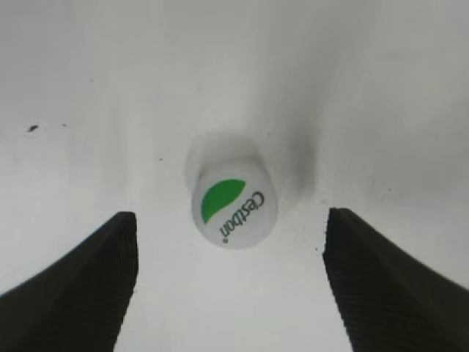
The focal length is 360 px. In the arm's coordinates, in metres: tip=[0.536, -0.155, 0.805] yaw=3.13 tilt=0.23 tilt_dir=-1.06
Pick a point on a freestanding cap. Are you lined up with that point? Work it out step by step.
Freestanding cap: at (234, 208)
Where the gripper would land: (233, 234)
Gap right in the image ≈ 0.000 m
Gap up in the image ≈ 0.009 m
Image right, in the arm's axes = (cos(yaw), sin(yaw)) = (cos(3.13), sin(3.13)) = (-1.000, 0.012)
Image up, in the arm's axes = (-sin(yaw), cos(yaw)) = (-0.012, -1.000)
Move = gap right · image right + gap up · image up = 0.000 · (-1.000, 0.012) + 0.009 · (-0.012, -1.000) = (0.000, -0.009) m
Target = tip + move = (0.536, -0.155) + (0.000, -0.009) = (0.536, -0.164) m
Length of the move = √(0.000² + (-0.009)²) = 0.009 m
Lined up (within 0.02 m)? 0.009 < 0.02, so yes
